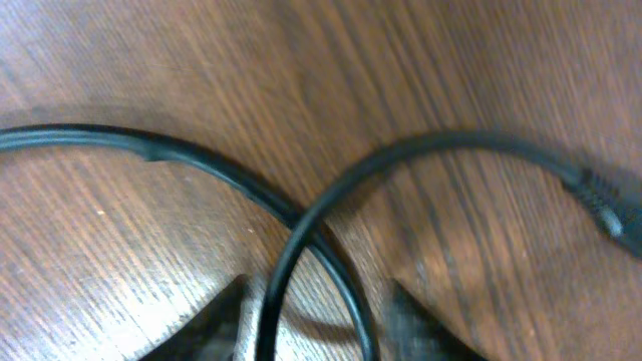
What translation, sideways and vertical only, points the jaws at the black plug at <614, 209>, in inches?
4 inches right and 1 inch up.
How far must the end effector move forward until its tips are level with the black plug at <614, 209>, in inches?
1 inch.
